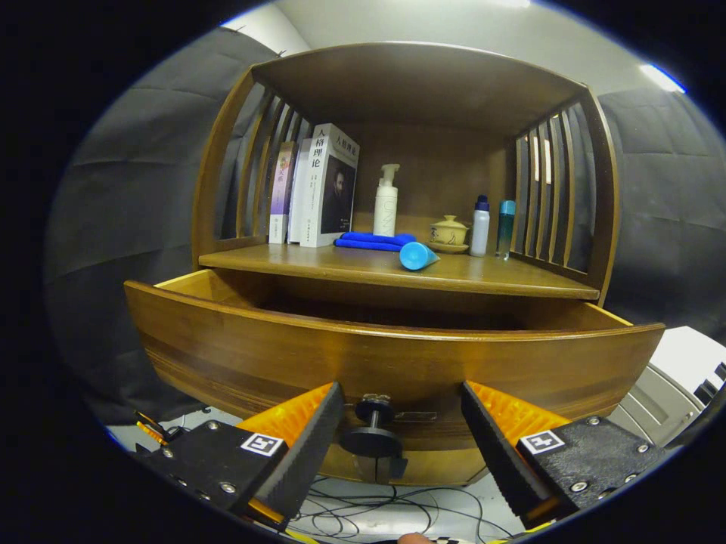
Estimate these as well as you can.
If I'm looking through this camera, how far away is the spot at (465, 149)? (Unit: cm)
51cm
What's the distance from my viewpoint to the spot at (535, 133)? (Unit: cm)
36cm
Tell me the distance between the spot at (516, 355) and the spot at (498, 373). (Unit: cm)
2cm
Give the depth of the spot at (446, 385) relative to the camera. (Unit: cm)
13cm
